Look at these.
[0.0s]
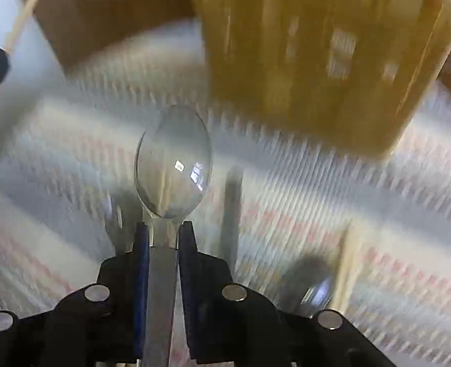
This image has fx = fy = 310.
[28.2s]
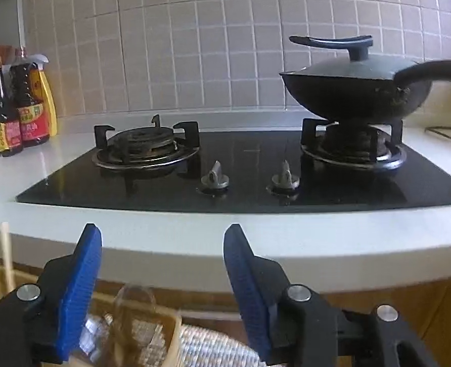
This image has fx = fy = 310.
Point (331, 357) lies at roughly 0.060 meters from the camera.
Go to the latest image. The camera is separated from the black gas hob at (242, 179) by 0.471 meters.
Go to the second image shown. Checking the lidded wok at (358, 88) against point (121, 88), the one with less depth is the lidded wok at (358, 88).
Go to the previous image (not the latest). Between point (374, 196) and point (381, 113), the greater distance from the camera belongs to point (374, 196).
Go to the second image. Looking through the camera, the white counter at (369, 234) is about 0.318 meters away.
